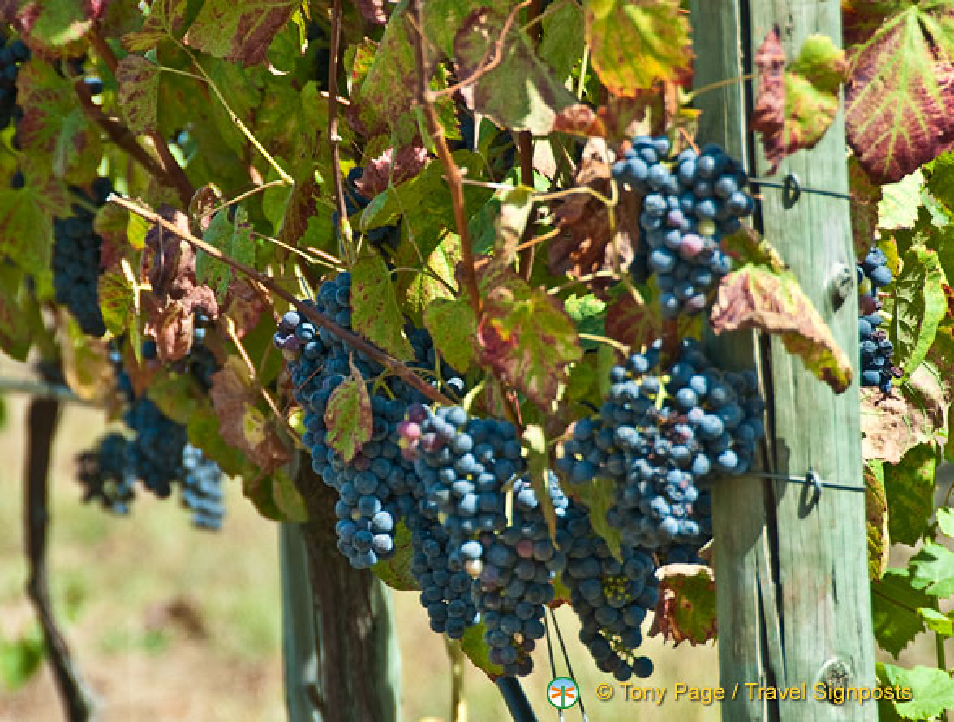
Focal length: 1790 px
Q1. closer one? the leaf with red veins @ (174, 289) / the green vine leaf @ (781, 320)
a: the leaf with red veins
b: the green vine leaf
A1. b

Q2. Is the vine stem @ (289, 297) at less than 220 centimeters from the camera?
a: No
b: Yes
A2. b

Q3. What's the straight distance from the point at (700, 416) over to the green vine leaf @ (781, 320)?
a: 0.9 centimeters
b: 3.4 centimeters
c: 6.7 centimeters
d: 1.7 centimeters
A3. c

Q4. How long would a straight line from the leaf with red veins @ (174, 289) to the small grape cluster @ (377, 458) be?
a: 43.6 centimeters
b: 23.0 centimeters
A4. b

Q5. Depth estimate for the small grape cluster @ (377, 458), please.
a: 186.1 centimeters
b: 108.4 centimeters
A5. b

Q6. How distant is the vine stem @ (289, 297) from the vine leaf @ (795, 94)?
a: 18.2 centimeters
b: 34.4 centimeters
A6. b

